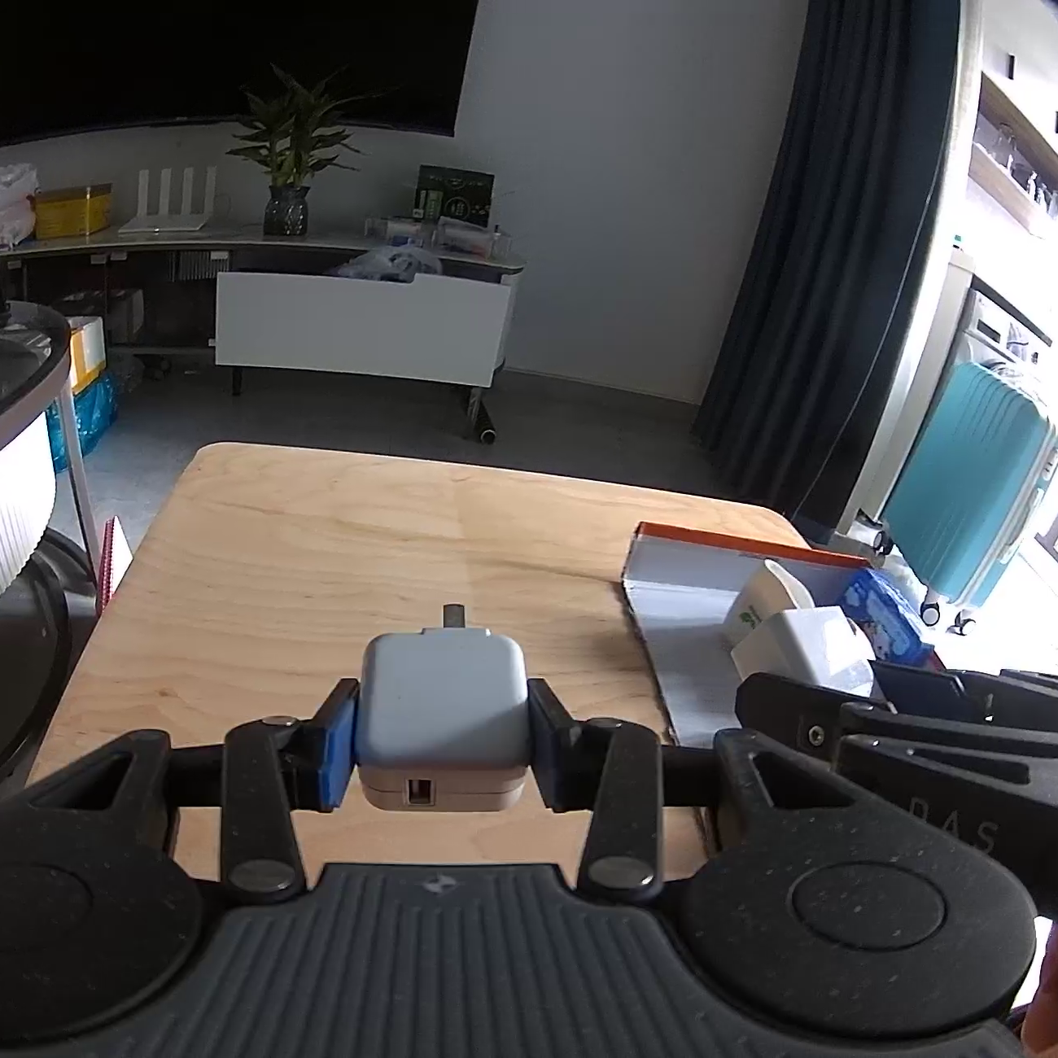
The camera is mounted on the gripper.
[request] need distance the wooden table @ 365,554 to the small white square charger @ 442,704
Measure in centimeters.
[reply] I'd say 24.1 cm.
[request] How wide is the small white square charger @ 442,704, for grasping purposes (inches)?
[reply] 1.4 in, roughly.
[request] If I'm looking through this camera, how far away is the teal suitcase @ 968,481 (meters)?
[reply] The camera is 0.935 m from the teal suitcase @ 968,481.
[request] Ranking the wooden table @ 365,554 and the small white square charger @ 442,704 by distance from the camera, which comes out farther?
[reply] The wooden table, it's more distant.
